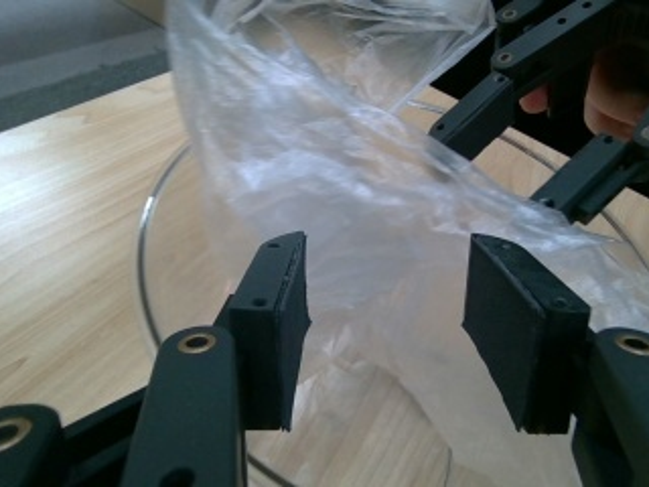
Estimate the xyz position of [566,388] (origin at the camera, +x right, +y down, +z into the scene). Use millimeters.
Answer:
(42, 25, 73)

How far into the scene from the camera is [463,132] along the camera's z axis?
0.497ft

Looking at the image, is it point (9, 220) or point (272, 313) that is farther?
point (9, 220)

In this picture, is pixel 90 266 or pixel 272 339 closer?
pixel 272 339

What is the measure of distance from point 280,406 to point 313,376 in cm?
19.2

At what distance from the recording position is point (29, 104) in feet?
4.642

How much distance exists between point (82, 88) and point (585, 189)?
5.674 ft

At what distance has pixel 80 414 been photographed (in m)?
0.232

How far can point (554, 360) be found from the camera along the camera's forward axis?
0.234 feet

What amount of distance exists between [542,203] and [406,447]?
181mm

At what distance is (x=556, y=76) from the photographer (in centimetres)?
17.0

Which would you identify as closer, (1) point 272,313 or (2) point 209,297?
(1) point 272,313

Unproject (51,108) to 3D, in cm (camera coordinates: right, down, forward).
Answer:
(-85.1, -42.2, 141.7)

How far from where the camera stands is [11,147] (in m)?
0.353

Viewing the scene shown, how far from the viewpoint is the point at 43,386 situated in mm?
238

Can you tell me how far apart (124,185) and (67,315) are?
0.117 m

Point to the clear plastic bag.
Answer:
(366, 183)

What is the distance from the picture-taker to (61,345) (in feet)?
0.835
